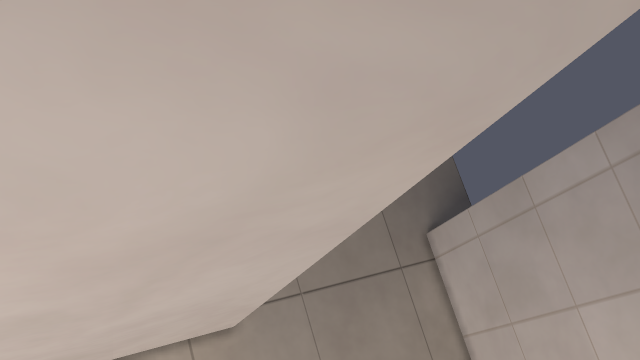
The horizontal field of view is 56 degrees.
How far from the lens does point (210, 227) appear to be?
0.732 metres

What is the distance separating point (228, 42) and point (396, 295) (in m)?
1.916

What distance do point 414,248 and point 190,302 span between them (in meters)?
1.217

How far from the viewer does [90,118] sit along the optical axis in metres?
0.393

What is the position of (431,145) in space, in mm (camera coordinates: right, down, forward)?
(126, -39, 682)

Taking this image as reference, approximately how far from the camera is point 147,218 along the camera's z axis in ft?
2.053

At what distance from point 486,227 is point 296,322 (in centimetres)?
70.1

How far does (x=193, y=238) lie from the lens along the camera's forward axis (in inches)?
29.78

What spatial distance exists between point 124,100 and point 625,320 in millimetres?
1518

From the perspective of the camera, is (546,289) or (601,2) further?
(546,289)

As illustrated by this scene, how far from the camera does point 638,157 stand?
56.19 inches

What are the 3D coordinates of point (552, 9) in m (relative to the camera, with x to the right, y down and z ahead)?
(0.171, -0.125, 0.444)

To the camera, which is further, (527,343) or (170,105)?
(527,343)

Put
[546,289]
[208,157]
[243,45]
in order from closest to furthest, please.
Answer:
[243,45] → [208,157] → [546,289]

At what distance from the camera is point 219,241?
812 millimetres

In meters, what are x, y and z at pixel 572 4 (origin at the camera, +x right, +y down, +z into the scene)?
(0.186, -0.129, 0.446)

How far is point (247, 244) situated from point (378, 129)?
1.211 feet

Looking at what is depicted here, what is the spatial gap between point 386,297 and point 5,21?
1980 millimetres

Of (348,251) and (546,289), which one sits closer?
(546,289)

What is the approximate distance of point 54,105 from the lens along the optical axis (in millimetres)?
365

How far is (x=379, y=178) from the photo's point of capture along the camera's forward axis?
750 millimetres

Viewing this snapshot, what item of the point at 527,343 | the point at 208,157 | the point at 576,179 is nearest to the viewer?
the point at 208,157

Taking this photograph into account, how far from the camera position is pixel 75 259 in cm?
68.9
